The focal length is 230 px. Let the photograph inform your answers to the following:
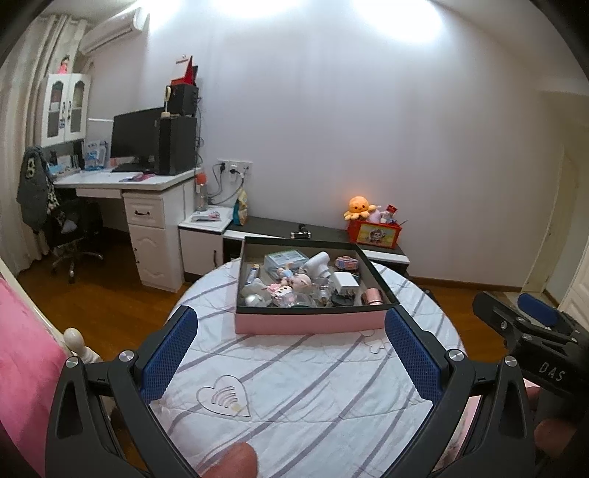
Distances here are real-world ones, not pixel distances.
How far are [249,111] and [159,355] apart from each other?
1570mm

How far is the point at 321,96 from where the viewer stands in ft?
4.12

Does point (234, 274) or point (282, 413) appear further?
point (234, 274)

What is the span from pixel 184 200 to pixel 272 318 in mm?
1242

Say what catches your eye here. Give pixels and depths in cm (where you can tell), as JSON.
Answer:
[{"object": "white desk", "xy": [147, 183], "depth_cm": 102.7}, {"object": "white charger", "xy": [345, 282], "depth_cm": 42.5}, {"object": "striped white cloth", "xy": [305, 385], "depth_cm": 26.1}, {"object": "chair", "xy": [70, 235]}, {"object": "small doll", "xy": [300, 281], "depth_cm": 40.4}, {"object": "copper cylinder", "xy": [374, 296], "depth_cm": 39.3}]

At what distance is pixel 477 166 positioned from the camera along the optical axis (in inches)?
51.63

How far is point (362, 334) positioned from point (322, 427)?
18.9 cm

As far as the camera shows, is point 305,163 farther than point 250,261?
Yes

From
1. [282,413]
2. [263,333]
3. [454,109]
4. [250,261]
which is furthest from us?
[454,109]

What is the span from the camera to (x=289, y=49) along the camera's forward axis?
1.12 metres

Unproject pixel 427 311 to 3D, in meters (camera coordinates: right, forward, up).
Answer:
(0.304, 0.416, -0.154)

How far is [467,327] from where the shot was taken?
127.5 cm

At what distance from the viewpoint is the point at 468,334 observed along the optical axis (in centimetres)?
120.9

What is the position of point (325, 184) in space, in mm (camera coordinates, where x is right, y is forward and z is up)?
(250, 1508, 394)

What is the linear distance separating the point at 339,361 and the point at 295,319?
0.314 ft

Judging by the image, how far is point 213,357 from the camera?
28.1 centimetres

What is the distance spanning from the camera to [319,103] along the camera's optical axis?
4.206ft

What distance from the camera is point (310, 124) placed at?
1343 mm
